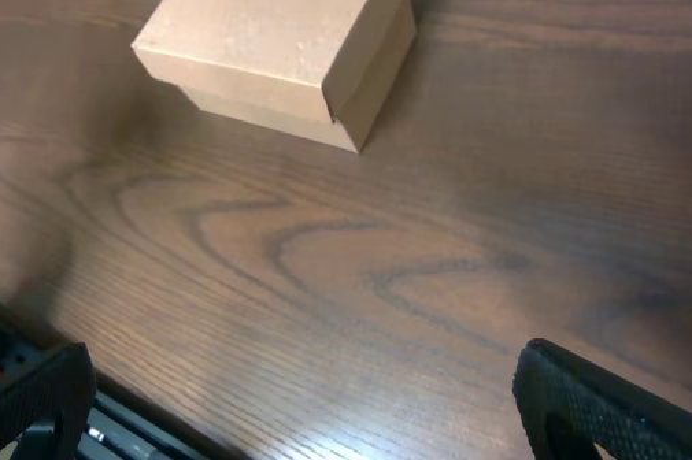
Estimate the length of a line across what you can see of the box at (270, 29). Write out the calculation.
True span ≈ 21.7 cm
Endpoints: (163, 0), (400, 65)
Span in the image = √((400 - 163)² + (65 - 0)²) = 246 px
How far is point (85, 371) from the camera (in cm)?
9.3
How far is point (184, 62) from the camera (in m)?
0.36
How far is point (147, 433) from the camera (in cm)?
34.9
